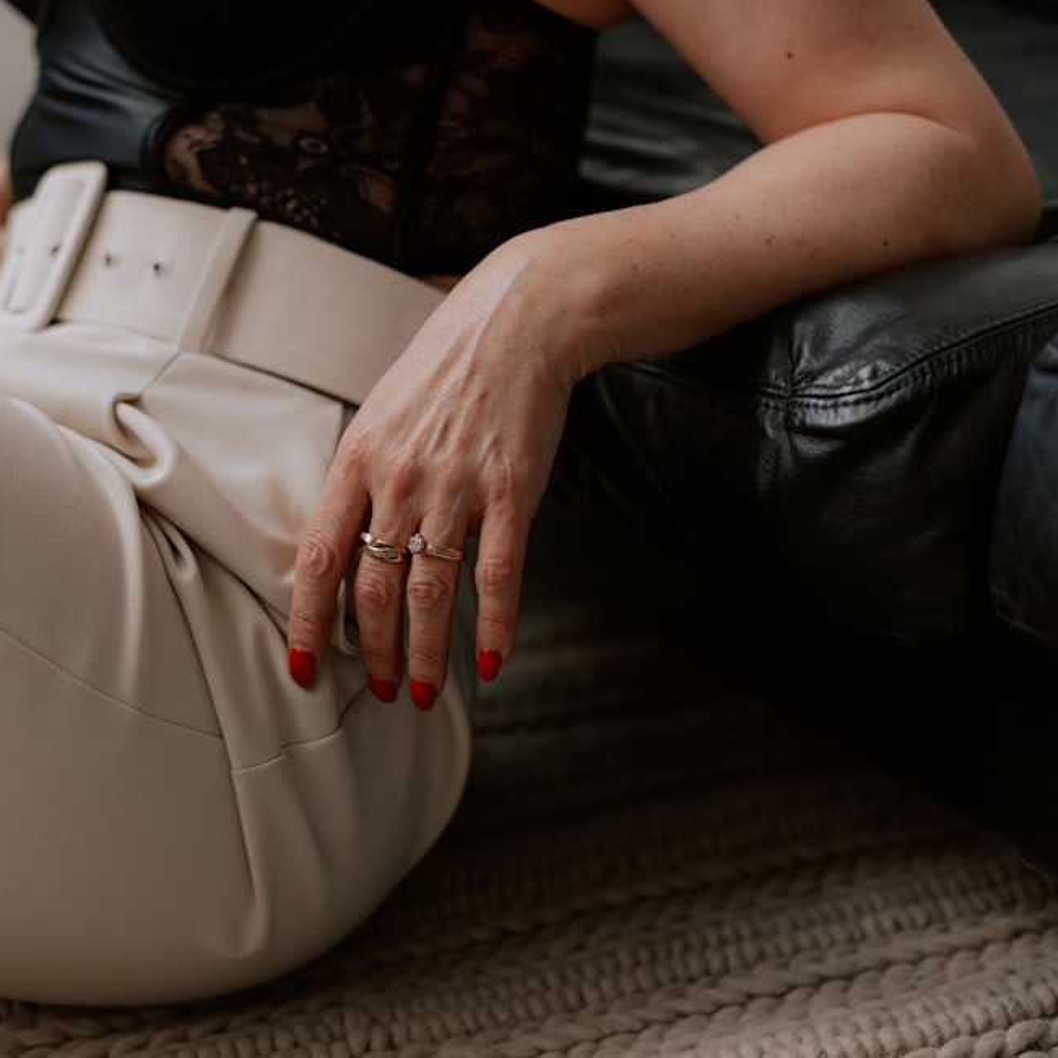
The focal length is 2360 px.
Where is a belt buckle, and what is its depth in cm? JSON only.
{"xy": [46, 244], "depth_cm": 94.7}
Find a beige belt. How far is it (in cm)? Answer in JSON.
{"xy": [203, 281], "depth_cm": 90.3}
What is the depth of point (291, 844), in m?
0.854
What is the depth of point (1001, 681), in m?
0.861
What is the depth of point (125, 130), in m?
0.934
